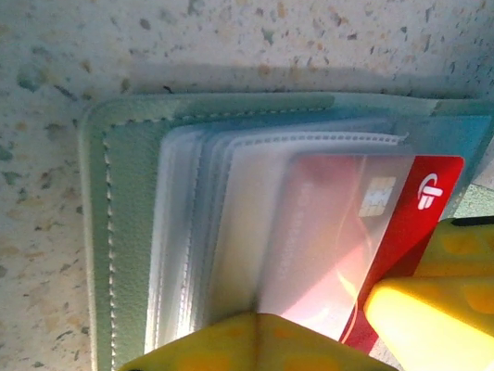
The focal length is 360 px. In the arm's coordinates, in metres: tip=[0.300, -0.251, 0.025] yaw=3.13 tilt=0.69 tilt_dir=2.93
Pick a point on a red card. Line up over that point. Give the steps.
Red card: pixel (423, 211)
Where the gripper would land: (223, 298)
Offset right in the image ≈ 0.052 m
Offset up in the image ≈ 0.022 m
Image right, in the arm's axes = (cos(yaw), sin(yaw)) = (cos(3.13), sin(3.13)) = (-1.000, 0.012)
Image up, in the arm's axes = (-sin(yaw), cos(yaw)) = (-0.012, -1.000)
Move = offset right × image right + offset up × image up = 0.052 × (-1.000, 0.012) + 0.022 × (-0.012, -1.000) = (-0.052, -0.021) m
Goal = tip + move = (0.300, -0.251) + (-0.052, -0.021) = (0.248, -0.272) m
Distance to move = √((-0.052)² + (-0.021)²) = 0.056 m
Lined up already (within 0.02 m)? 0.056 ≥ 0.02, so no
